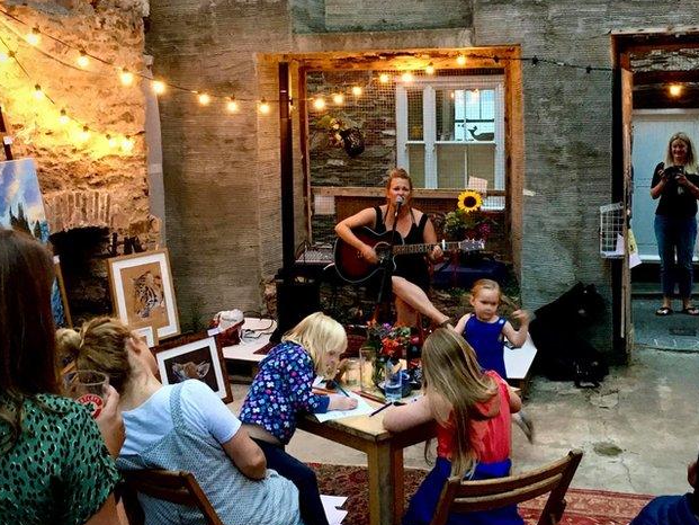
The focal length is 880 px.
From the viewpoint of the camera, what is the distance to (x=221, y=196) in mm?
8011

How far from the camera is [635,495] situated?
4.98 meters

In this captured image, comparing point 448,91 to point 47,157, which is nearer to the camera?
point 47,157

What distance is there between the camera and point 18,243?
210cm

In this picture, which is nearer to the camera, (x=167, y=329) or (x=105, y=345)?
(x=105, y=345)

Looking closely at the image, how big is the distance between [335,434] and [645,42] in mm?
4862

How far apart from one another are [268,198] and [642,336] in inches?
148

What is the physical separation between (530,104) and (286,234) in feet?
8.22

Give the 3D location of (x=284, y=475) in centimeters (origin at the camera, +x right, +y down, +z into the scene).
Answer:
(-29, 95, 398)

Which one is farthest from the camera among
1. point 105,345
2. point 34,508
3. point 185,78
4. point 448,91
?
point 448,91

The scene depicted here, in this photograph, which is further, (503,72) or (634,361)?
(503,72)

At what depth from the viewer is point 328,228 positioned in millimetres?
9900

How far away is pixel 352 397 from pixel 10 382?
2.51m

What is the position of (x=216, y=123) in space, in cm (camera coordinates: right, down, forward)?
(-118, -124, 794)

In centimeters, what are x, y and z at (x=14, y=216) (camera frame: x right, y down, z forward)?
(-200, -27, 540)

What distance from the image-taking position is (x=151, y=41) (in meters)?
8.02

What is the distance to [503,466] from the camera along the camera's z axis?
368 cm

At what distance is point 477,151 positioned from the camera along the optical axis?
9.80 metres

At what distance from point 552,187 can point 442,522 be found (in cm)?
463

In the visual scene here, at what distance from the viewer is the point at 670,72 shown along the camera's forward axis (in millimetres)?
8244

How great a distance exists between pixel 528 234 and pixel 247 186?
8.29 ft

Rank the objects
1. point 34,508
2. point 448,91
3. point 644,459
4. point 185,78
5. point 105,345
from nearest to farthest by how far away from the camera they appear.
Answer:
1. point 34,508
2. point 105,345
3. point 644,459
4. point 185,78
5. point 448,91

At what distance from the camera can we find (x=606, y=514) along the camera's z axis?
473 cm
